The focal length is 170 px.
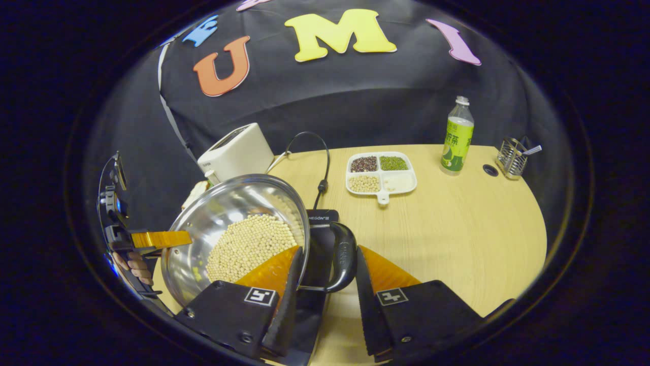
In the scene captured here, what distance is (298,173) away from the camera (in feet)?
1.512

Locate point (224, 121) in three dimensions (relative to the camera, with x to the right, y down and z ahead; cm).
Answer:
(-44.3, -32.1, 55.9)

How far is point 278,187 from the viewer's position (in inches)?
8.40

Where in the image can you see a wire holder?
(513, 157)

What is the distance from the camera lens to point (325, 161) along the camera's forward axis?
1.582 feet

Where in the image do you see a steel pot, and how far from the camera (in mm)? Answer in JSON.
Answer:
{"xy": [223, 213], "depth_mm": 247}

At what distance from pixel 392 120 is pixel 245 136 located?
501 mm

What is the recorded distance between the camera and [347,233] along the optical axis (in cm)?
14.6

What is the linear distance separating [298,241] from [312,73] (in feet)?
1.849

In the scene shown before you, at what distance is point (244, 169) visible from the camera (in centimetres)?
38.4

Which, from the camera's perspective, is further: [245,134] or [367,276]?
[245,134]

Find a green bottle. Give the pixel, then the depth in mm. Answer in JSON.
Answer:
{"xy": [455, 137], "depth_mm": 257}

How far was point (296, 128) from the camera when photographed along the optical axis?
0.595m

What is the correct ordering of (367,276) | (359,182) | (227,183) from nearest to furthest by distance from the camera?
1. (367,276)
2. (227,183)
3. (359,182)

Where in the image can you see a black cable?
[323,186]

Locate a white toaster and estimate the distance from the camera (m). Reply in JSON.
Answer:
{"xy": [236, 150], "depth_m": 0.350}

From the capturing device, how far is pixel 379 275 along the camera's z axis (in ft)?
0.305

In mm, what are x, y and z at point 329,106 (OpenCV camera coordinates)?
(12, -325, 521)

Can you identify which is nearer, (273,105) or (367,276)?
(367,276)

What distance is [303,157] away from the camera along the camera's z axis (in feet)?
1.756

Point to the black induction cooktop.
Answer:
(319, 239)

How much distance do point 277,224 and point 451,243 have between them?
29.3 centimetres

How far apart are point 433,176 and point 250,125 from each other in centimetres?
54.1
